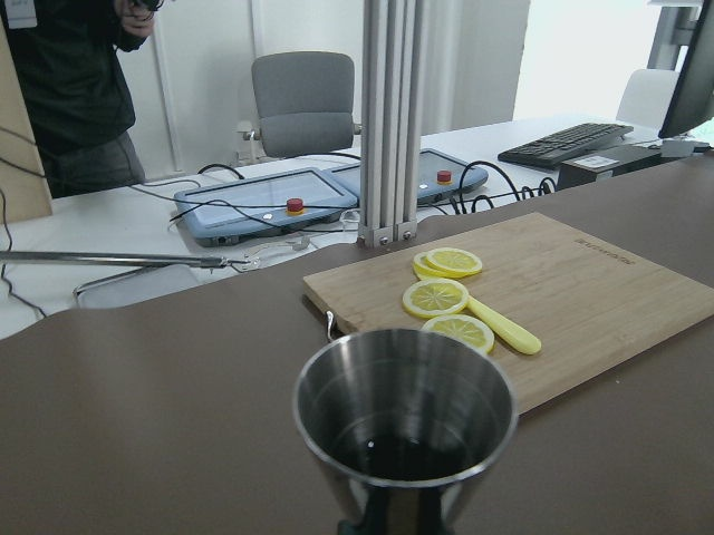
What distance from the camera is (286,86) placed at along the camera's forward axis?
7.291ft

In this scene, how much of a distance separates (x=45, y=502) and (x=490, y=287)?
39.0 cm

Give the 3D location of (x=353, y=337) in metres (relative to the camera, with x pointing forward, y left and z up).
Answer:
(0.180, 0.002, -0.023)

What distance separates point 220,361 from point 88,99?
1.041m

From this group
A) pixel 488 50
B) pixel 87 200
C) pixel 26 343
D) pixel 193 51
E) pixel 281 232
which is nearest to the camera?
pixel 26 343

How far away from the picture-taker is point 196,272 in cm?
76.1

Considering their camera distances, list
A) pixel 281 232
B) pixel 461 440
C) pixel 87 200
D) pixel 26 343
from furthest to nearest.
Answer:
pixel 87 200 → pixel 281 232 → pixel 26 343 → pixel 461 440

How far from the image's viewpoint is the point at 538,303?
1.556 feet

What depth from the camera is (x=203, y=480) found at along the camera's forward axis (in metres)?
0.327

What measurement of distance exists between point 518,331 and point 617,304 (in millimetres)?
119

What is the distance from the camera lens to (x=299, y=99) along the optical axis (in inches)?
88.97

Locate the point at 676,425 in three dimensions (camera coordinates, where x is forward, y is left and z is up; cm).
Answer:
(36.3, -22.4, -10.9)

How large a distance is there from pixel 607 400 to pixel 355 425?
0.910 feet

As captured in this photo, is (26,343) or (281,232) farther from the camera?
(281,232)

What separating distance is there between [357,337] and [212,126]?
241.5 cm

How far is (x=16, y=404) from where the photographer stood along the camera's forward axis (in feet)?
1.281

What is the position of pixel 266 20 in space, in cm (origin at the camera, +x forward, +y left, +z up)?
(233.2, 41.2, 112.6)

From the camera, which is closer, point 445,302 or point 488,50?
point 445,302

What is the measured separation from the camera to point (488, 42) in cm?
237.4

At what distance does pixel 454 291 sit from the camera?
18.56 inches

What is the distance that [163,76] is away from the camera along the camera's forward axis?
2.191 meters

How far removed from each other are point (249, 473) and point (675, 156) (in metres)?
1.132

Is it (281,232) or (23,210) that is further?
(23,210)
